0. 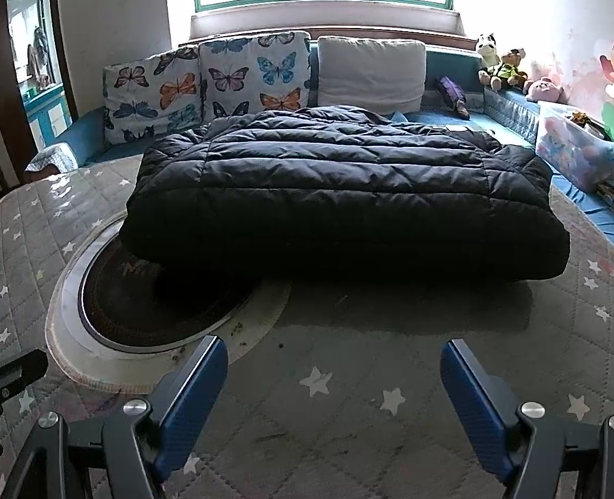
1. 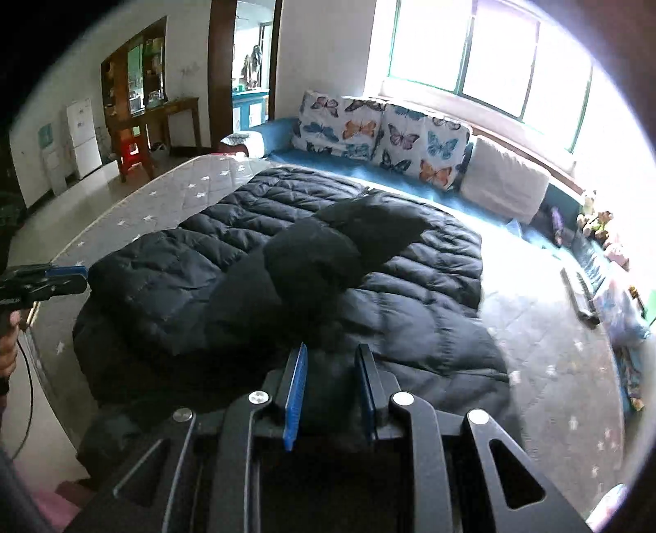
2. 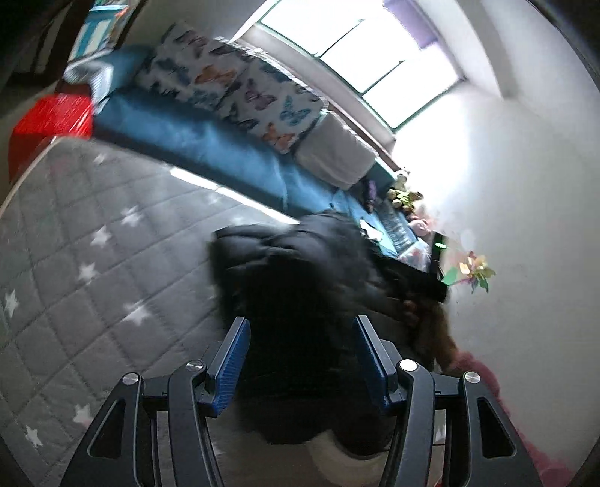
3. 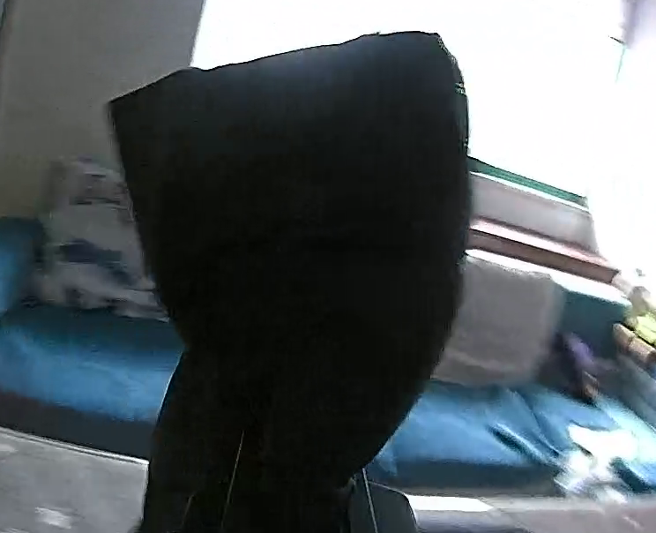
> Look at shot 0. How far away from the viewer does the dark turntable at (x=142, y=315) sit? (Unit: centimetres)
27 cm or so.
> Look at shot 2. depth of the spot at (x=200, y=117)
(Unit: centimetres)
I'd say 123 cm.
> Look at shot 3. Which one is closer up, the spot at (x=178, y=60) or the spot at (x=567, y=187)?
Going with the spot at (x=178, y=60).
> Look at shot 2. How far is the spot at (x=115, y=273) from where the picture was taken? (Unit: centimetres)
Close to 23 cm.
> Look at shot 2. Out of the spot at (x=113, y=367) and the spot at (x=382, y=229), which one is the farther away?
Farther: the spot at (x=382, y=229)
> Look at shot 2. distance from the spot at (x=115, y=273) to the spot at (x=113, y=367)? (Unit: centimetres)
Close to 12 cm.
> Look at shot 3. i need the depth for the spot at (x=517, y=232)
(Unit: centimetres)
Around 275 cm.
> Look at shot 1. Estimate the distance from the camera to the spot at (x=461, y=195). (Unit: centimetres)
It's about 155 cm away.
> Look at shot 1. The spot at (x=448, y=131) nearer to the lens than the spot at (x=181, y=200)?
No.
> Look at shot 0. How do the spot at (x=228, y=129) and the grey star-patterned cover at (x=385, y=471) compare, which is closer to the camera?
The grey star-patterned cover at (x=385, y=471) is closer to the camera.
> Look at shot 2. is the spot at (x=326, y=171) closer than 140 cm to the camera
No.
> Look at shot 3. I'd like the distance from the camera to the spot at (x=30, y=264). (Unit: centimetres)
Around 181 cm.
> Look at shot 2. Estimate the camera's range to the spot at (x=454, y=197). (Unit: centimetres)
Around 183 cm.
